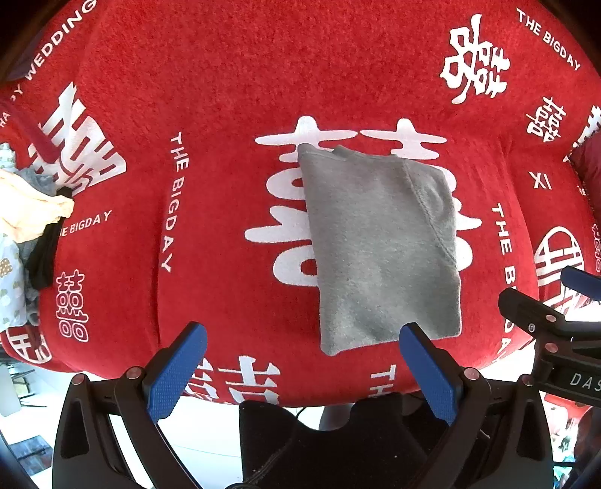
Give the depth of the spot at [229, 71] relative to the camera.
a: 10.7 inches b: 19.9 inches
=> a
Give the depth of the spot at [306, 172] relative to the camera.
a: 4.6 inches b: 7.6 inches c: 12.6 inches d: 20.8 inches
=> c
Give the depth of the spot at [460, 399] relative to the camera.
a: 1.3 inches b: 2.2 inches
=> b
Give the depth of the spot at [280, 302] relative to the camera.
a: 13.1 inches b: 6.2 inches c: 2.9 inches
=> a
Give the depth of the spot at [322, 369] relative to the camera.
a: 23.5 inches b: 43.8 inches c: 12.6 inches
=> c
Give the depth of the spot at [280, 368] relative to the camera.
a: 33.6 inches b: 20.7 inches c: 12.7 inches d: 7.8 inches
=> c
Between the spot at [280, 302] and the spot at [322, 369], how far is it?
a: 2.7 inches b: 4.8 inches
=> b
distance camera the spot at [123, 188]
a: 33.2 inches b: 16.4 inches c: 8.1 inches
=> b
